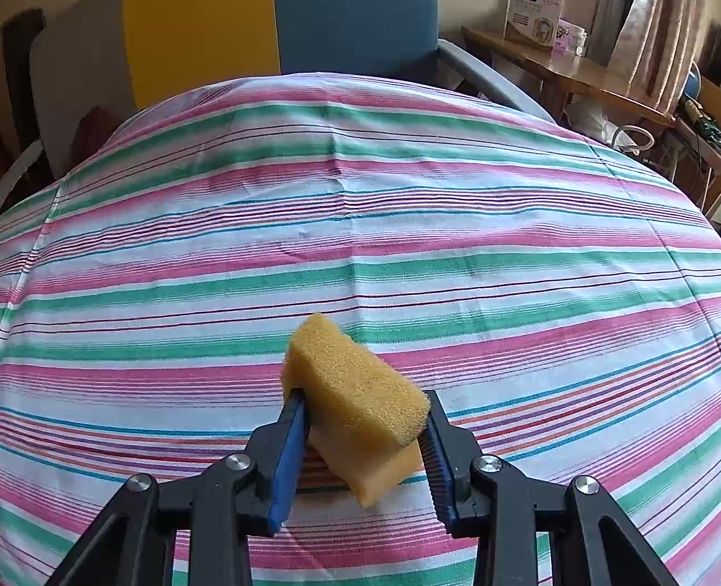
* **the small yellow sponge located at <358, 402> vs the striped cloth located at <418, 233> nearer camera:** The small yellow sponge.
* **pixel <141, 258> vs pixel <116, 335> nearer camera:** Pixel <116, 335>.
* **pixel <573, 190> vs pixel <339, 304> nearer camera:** Pixel <339, 304>.
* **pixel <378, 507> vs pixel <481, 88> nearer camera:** Pixel <378, 507>.
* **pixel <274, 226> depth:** 241 mm.
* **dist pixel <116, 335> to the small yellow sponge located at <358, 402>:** 185 mm.
